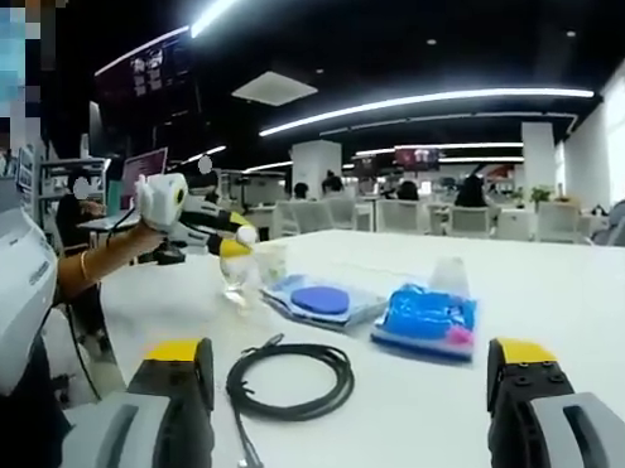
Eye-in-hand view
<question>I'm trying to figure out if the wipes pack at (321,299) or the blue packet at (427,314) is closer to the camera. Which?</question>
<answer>the blue packet</answer>
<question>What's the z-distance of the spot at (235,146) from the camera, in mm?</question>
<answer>approximately 5386 mm</answer>
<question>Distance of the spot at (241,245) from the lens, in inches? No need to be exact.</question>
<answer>approximately 16 in</answer>
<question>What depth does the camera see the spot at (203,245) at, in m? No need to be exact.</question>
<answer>approximately 0.38 m</answer>
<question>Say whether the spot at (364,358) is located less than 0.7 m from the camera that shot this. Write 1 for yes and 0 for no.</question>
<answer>1</answer>
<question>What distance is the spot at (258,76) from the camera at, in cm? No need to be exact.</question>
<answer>approximately 351 cm</answer>
